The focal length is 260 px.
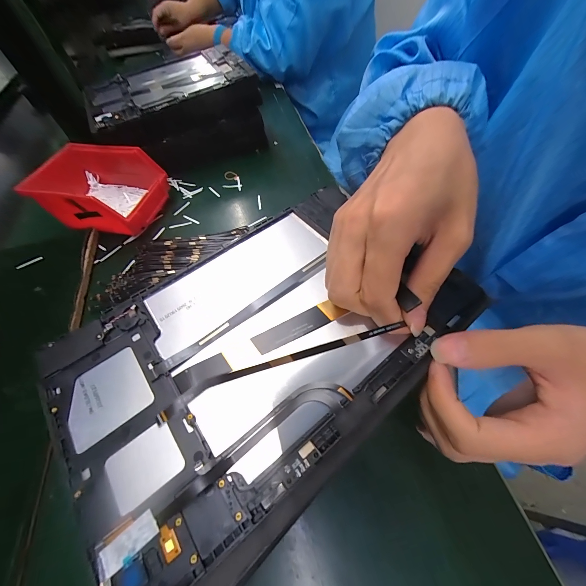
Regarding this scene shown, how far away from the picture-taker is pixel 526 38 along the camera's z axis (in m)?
0.190

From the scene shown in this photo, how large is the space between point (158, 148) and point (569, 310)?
1.717 feet

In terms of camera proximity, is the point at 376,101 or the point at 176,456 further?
the point at 376,101

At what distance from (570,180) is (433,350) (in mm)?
160

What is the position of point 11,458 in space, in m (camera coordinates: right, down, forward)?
(-0.246, 0.145, 0.230)

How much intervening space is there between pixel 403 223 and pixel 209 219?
1.048 feet

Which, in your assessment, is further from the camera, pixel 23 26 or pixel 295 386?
pixel 23 26

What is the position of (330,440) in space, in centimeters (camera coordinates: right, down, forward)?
(1.8, 7.1, 12.7)

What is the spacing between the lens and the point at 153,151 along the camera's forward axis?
398mm

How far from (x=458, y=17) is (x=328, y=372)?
0.293 m

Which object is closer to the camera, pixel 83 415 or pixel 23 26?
pixel 83 415

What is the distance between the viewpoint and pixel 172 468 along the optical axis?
0.125 metres

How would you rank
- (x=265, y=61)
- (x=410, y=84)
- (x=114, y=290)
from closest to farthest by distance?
(x=410, y=84) < (x=114, y=290) < (x=265, y=61)

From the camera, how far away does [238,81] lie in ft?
1.289

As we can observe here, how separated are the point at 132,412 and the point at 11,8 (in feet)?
1.737

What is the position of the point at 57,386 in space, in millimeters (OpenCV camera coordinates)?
(-133, 53, 149)

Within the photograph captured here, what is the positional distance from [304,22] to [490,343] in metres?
0.694

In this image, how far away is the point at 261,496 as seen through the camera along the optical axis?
117 millimetres

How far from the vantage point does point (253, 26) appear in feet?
1.854

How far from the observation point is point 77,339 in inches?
6.35

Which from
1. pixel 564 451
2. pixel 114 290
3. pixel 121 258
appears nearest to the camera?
pixel 564 451

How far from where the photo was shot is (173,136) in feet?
1.319

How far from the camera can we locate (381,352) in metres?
0.148
